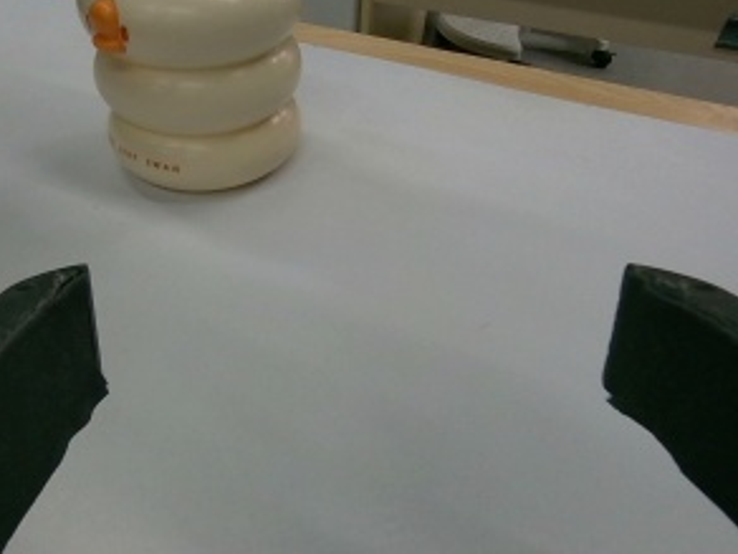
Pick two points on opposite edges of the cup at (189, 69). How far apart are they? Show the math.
Physical size ≈ 9.5 cm
Opposite edges: (94, 69), (299, 69)
Size in pixels = 299 - 94 = 205 px
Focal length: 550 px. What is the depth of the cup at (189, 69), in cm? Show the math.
Depth = focal length · physical size / size in pixels = 550 · 9.5 / 205 = 25.5 cm
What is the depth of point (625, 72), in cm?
184.5
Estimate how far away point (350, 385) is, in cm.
19.7
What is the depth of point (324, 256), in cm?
24.8
